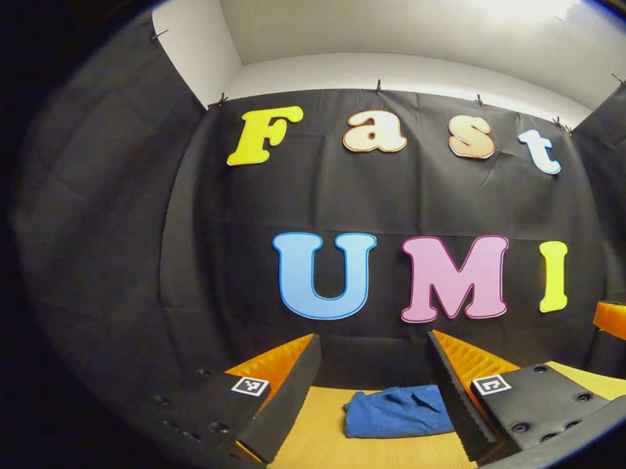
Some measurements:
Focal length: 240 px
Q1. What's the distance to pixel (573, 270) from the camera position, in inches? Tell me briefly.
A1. The depth is 17.9 inches.

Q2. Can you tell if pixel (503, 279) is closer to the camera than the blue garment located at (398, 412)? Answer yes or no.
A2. No.

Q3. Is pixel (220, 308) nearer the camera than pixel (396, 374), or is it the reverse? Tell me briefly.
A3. That would be pixel (396, 374).

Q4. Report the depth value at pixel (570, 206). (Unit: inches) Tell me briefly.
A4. 19.2 inches.

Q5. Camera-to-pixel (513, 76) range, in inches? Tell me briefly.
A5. Looks like 30.2 inches.

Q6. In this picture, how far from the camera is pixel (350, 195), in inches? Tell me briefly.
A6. About 29.5 inches from the camera.

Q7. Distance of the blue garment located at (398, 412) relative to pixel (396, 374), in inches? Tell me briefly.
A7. Close to 6.7 inches.

